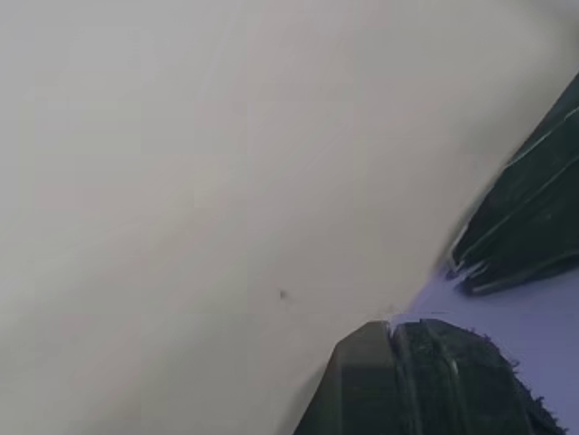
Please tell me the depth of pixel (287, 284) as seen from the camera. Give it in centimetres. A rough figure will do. About 10 centimeters.
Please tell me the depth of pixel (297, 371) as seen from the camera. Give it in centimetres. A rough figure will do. About 9 centimeters.
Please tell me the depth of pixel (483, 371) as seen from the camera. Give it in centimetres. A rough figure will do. About 7 centimeters.
